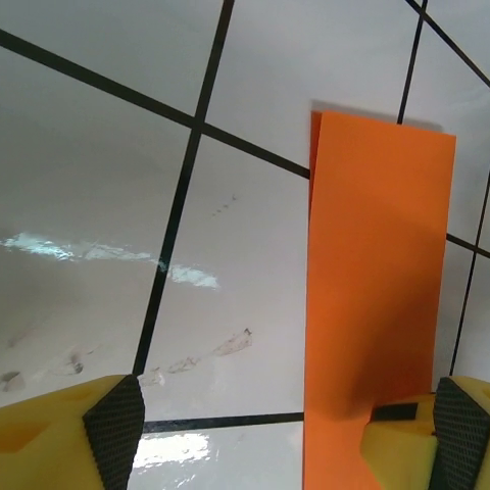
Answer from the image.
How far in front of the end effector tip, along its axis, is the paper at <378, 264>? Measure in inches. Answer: The paper at <378, 264> lies ahead of the gripper tips, along the gripper axis, by 4.0 in.
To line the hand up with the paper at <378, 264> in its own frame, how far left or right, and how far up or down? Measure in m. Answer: The in-plane displacement from the gripper axis to the paper at <378, 264> amounts to 0.044 m to the right and 0.022 m down.
